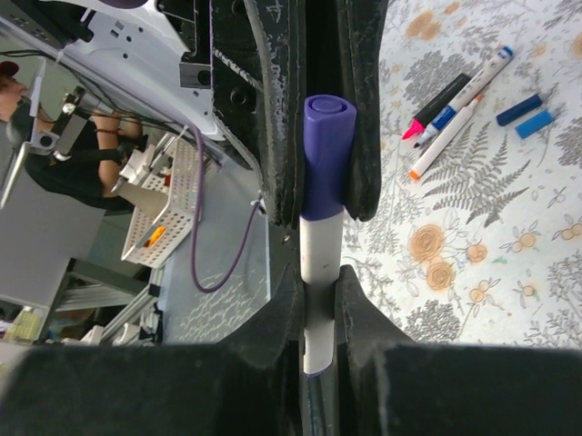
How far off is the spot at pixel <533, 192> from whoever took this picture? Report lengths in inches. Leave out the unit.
12.5
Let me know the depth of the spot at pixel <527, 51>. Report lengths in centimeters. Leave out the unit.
38.6
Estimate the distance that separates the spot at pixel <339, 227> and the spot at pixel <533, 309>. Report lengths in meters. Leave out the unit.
0.248
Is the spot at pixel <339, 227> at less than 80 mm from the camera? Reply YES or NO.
NO
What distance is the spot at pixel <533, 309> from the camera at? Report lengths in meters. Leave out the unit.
0.278
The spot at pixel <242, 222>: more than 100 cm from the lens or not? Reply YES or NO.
NO
